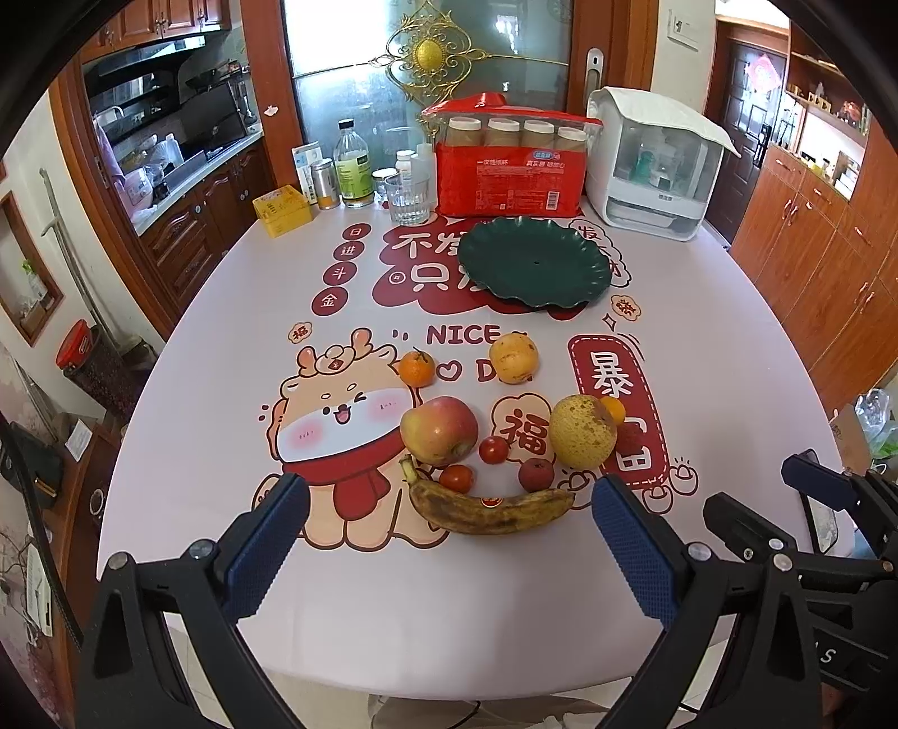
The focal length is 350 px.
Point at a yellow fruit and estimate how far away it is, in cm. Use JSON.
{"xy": [514, 357], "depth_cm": 34.6}
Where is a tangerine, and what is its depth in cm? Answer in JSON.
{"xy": [416, 368], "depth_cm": 36.1}
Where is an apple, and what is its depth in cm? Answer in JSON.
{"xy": [438, 431], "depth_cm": 29.1}
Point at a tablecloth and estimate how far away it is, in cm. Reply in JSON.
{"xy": [224, 392], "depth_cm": 38.4}
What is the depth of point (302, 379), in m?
0.394
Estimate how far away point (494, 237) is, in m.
0.540
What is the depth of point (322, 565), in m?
0.270
